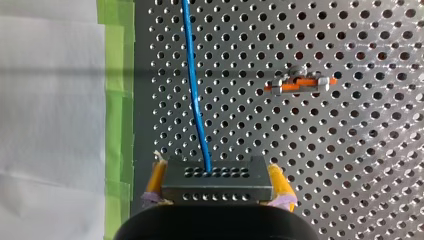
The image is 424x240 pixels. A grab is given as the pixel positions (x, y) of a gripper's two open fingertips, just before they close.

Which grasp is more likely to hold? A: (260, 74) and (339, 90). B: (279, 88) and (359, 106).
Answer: A

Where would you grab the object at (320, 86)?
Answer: [[297, 57], [299, 105]]

